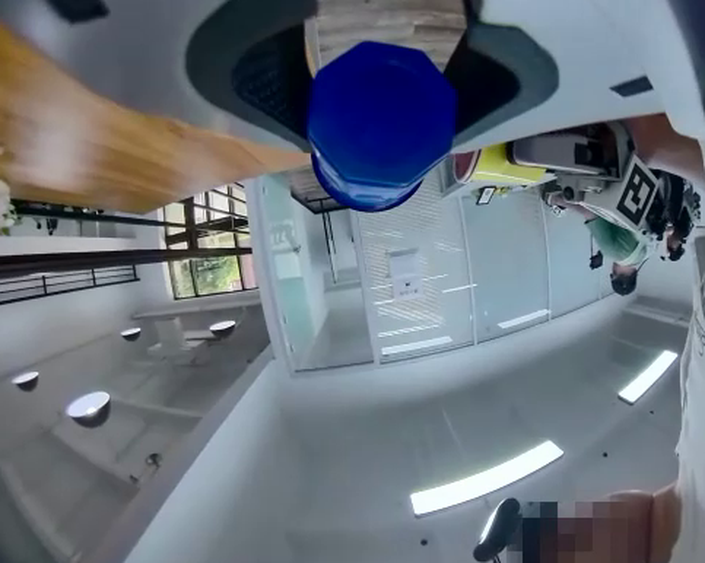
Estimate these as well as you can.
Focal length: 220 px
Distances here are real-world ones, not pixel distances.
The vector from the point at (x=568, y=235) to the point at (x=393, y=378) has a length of 9.2 feet.
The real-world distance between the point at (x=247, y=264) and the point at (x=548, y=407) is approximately 24.4 feet.
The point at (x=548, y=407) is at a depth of 7.0 feet.
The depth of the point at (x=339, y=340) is 9.8 feet.
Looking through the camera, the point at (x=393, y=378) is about 7.8 feet away.
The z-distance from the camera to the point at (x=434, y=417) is 8.0 feet.
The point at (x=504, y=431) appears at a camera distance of 7.0 feet.
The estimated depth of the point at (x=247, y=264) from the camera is 20.8 feet.
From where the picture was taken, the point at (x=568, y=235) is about 6.5 feet away.
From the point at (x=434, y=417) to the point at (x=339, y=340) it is 5.2 feet.
